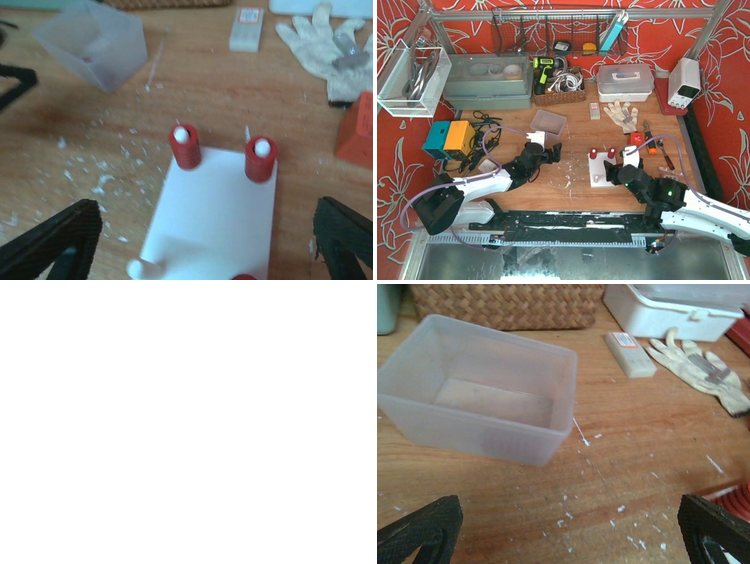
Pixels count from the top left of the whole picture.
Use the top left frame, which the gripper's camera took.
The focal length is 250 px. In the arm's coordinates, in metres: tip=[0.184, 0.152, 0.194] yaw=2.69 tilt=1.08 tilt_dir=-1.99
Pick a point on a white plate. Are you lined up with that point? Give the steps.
White plate: pixel (217, 209)
Spot straight below the gripper: (222, 262)
Gap right in the picture ≈ -0.003 m
Gap up in the picture ≈ 0.050 m
Picture right, in the arm's axes = (cos(yaw), sin(yaw)) = (cos(2.69), sin(2.69)) = (-0.900, 0.436)
Picture up, in the arm's axes = (-sin(yaw), cos(yaw)) = (-0.436, -0.900)
Move = gap right * picture right + gap up * picture up = -0.003 * (-0.900, 0.436) + 0.050 * (-0.436, -0.900) = (-0.019, -0.046) m
Goal = tip + move = (0.184, 0.152) + (-0.019, -0.046) = (0.165, 0.106) m
Length of the move = sqrt((-0.019)^2 + (-0.046)^2) = 0.050 m
Lined up (within 0.02 m)? 0.050 >= 0.02, so no
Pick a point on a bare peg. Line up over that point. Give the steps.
Bare peg: pixel (139, 268)
Spot straight below the gripper: (222, 262)
Gap right in the picture ≈ -0.059 m
Gap up in the picture ≈ -0.011 m
Picture right, in the arm's axes = (cos(yaw), sin(yaw)) = (cos(2.69), sin(2.69)) = (-0.900, 0.436)
Picture up, in the arm's axes = (-sin(yaw), cos(yaw)) = (-0.436, -0.900)
Move = gap right * picture right + gap up * picture up = -0.059 * (-0.900, 0.436) + (-0.011) * (-0.436, -0.900) = (0.058, -0.016) m
Goal = tip + move = (0.184, 0.152) + (0.058, -0.016) = (0.242, 0.136) m
Length of the move = sqrt(0.058^2 + (-0.016)^2) = 0.060 m
Lined up already (within 0.02 m)? 0.060 >= 0.02, so no
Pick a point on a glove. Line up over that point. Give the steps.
Glove: pixel (337, 52)
Spot straight below the gripper: (222, 262)
Gap right in the picture ≈ 0.186 m
Gap up in the picture ≈ 0.285 m
Picture right, in the arm's axes = (cos(yaw), sin(yaw)) = (cos(2.69), sin(2.69)) = (-0.900, 0.436)
Picture up, in the arm's axes = (-sin(yaw), cos(yaw)) = (-0.436, -0.900)
Move = gap right * picture right + gap up * picture up = 0.186 * (-0.900, 0.436) + 0.285 * (-0.436, -0.900) = (-0.292, -0.175) m
Goal = tip + move = (0.184, 0.152) + (-0.292, -0.175) = (-0.108, -0.023) m
Length of the move = sqrt((-0.292)^2 + (-0.175)^2) = 0.340 m
Lined up already (within 0.02 m)? 0.340 >= 0.02, so no
